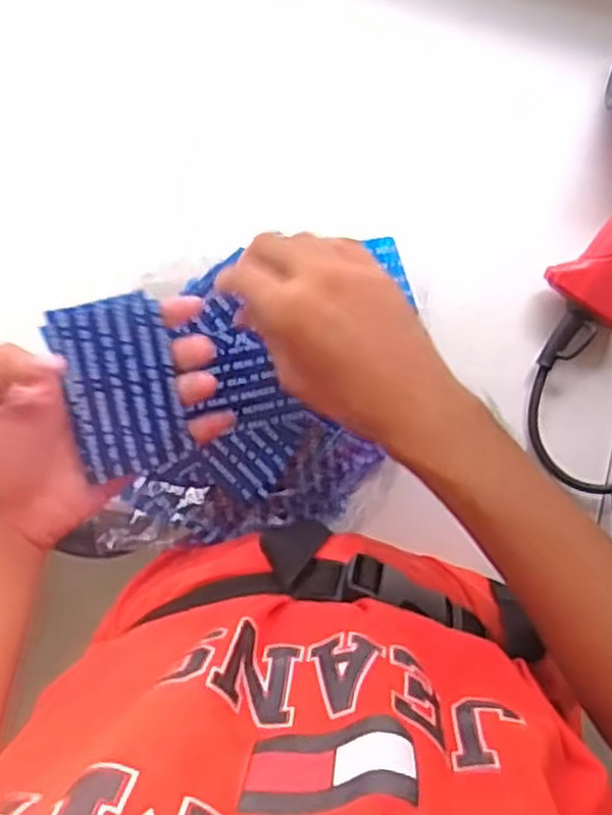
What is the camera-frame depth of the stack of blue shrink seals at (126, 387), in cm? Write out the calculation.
Edge pixels: (94, 301), (148, 474)
Real size across the view ≈ 9.9 cm
Apparent size = √((148 - 94)² + (474 - 301)²) = 181 px
Focal length ≈ 780 px
Distance = focal length · real size / apparent size = 780 · 9.9 / 181 = 42.7 cm
